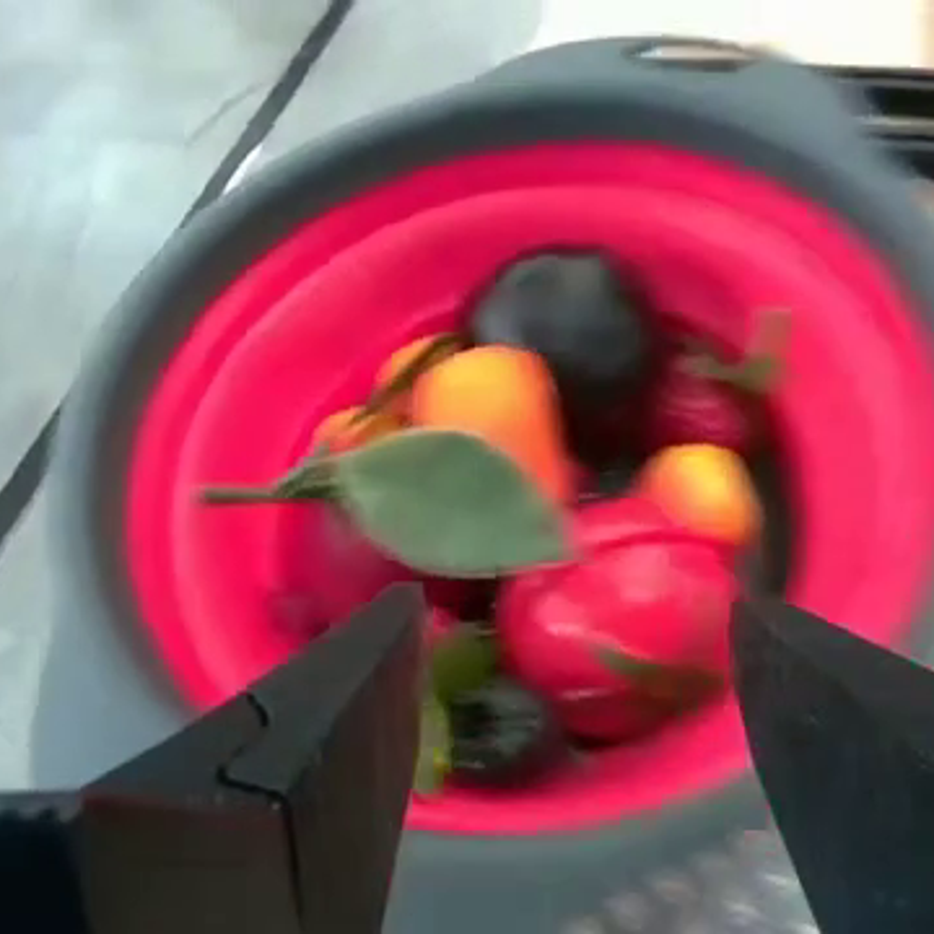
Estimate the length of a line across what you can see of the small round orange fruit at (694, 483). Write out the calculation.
Physical size ≈ 3.0 cm
Opposite edges: (643, 465), (758, 507)
Apparent size = √((758 - 643)² + (507 - 465)²) = 122 px
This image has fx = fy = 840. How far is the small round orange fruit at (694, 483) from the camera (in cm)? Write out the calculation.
Depth = focal length · physical size / apparent size = 840 · 3.0 / 122 = 20.7 cm
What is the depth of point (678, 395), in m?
0.219
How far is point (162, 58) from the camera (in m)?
2.230
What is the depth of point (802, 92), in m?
0.206
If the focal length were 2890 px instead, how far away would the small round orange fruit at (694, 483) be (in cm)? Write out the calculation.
Depth = focal length · physical size / apparent size = 2890 · 3.0 / 122 = 71.1 cm
